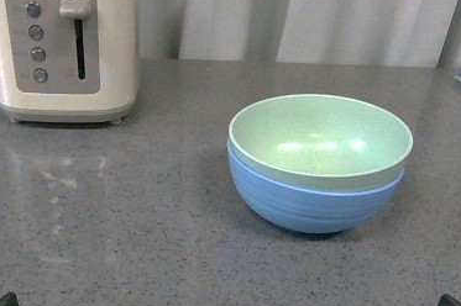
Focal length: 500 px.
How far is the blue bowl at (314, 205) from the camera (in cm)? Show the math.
Actual span ~ 11.0 cm
Edges: (234, 182), (383, 205)
Span in the image = sqrt((383 - 234)**2 + (205 - 182)**2) = 151 px
Depth = focal length * actual span / span in the image = 500 * 11.0 / 151 = 36.4 cm
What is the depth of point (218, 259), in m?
0.350
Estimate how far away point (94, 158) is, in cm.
47.3
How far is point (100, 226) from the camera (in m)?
0.380
